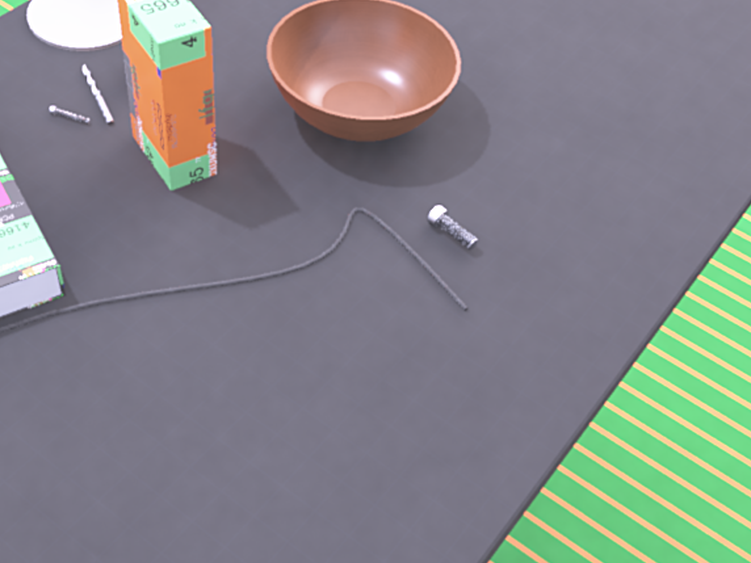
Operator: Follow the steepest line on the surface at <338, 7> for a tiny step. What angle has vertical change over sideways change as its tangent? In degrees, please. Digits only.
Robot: 75
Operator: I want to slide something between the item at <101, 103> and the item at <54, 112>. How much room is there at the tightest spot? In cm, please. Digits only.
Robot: 1.1
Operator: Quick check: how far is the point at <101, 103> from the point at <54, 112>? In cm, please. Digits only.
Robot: 3.7
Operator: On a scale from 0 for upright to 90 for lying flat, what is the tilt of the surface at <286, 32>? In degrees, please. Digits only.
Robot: 17
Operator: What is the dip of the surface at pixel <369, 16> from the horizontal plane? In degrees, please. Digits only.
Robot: 69
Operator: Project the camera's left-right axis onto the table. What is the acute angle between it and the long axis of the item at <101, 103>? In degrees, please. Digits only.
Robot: 64
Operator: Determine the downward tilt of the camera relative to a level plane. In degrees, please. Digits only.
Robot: 50
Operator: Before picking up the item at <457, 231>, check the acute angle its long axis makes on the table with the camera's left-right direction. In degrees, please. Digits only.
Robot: 45
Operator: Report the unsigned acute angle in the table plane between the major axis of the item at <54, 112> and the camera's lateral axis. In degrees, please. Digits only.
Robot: 20
